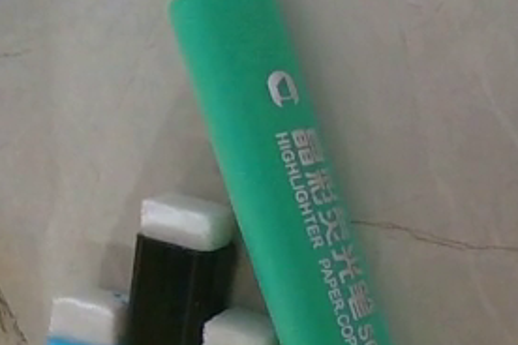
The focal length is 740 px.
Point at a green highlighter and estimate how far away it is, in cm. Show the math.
Location: (308, 244)
Endpoints: (246, 245), (347, 210)
Apparent size = sqrt((347 - 246)^2 + (245 - 210)^2) = 107 px
Real size ≈ 1.5 cm
Distance = focal length * real size / apparent size = 740 * 1.5 / 107 = 10.4 cm
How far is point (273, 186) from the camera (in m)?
0.099
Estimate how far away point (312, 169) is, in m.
0.101
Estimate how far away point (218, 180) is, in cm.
11.5
